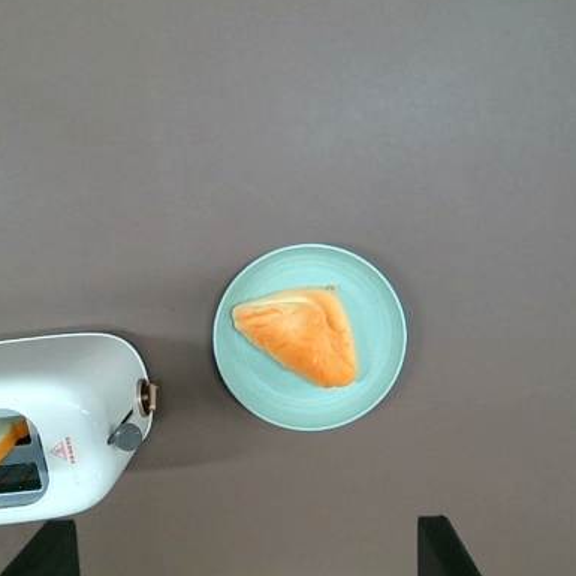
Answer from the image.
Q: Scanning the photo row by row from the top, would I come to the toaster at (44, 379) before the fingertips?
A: Yes.
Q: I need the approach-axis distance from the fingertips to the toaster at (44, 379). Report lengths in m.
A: The toaster at (44, 379): 0.315 m.
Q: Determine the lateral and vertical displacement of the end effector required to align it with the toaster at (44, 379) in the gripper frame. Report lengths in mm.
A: It's 194 mm left and 40 mm down.
